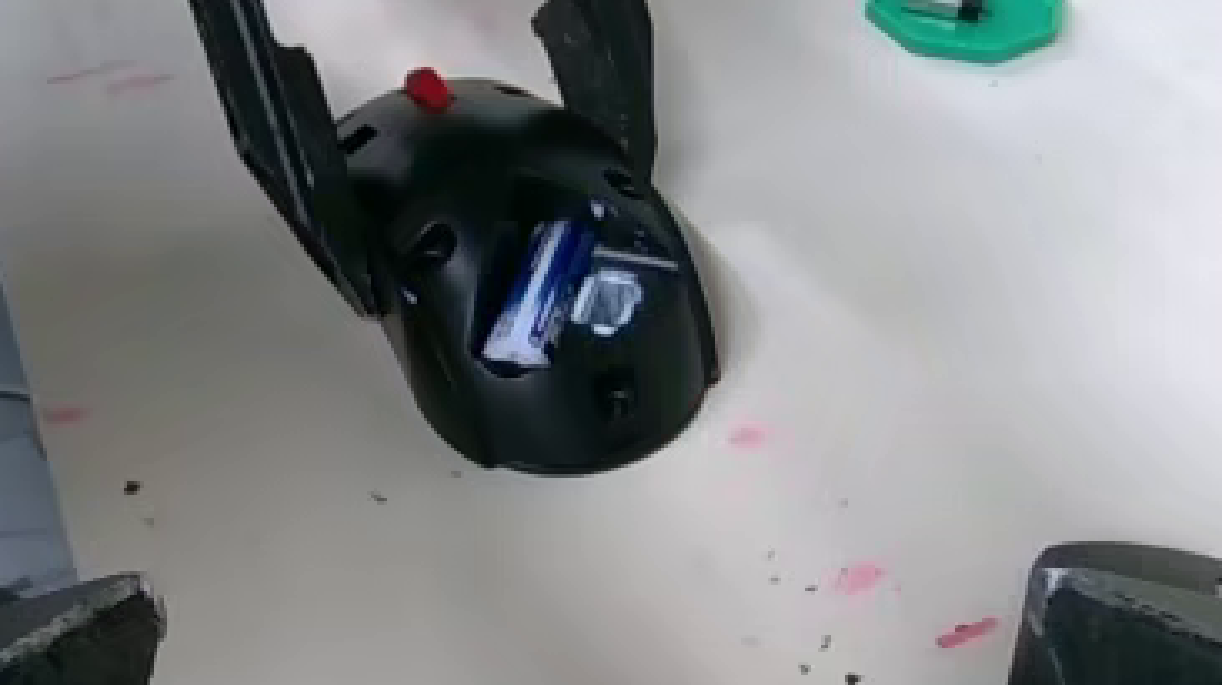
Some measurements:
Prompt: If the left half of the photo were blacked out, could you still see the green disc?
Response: yes

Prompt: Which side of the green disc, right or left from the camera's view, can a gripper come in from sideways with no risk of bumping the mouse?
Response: right

